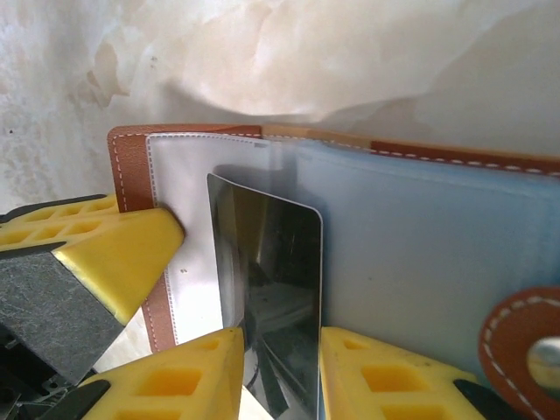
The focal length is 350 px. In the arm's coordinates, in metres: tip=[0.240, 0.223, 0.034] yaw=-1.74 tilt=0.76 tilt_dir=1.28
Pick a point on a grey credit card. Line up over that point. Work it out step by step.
Grey credit card: pixel (267, 235)
Spot straight below the gripper: (310, 322)
Gap right in the image ≈ -0.018 m
Gap up in the image ≈ 0.022 m
Image right, in the arm's axes = (cos(yaw), sin(yaw)) = (cos(-1.74), sin(-1.74)) = (-0.168, -0.986)
Image up, in the arm's axes = (-sin(yaw), cos(yaw)) = (0.986, -0.168)
Move = gap right × image right + gap up × image up = -0.018 × (-0.168, -0.986) + 0.022 × (0.986, -0.168) = (0.025, 0.014) m
Goal = tip + move = (0.240, 0.223) + (0.025, 0.014) = (0.265, 0.237) m
Distance to move = √(0.025² + 0.014²) = 0.029 m
Lined up already (within 0.02 m)? 0.029 ≥ 0.02, so no
